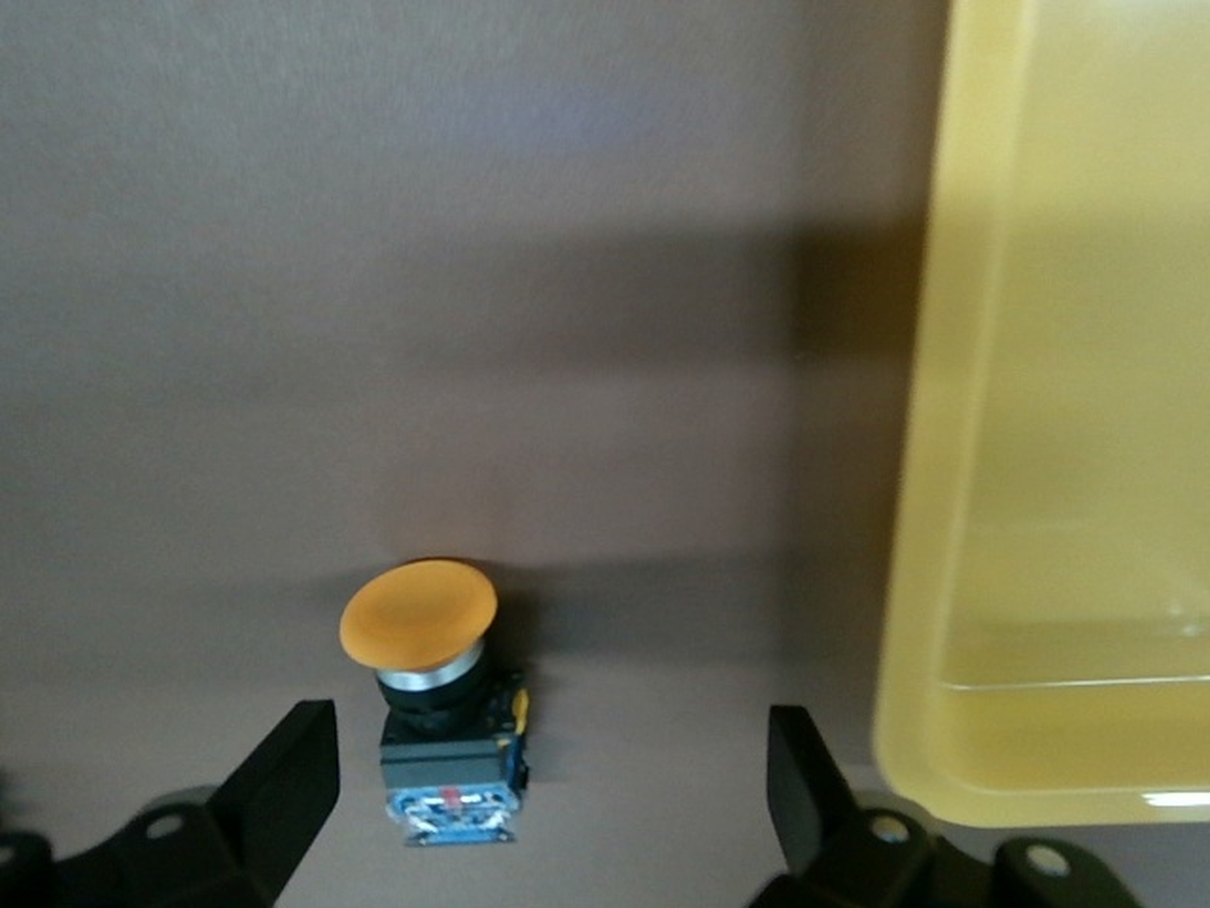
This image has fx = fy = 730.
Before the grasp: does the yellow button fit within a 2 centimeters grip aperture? no
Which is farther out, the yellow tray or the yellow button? the yellow tray
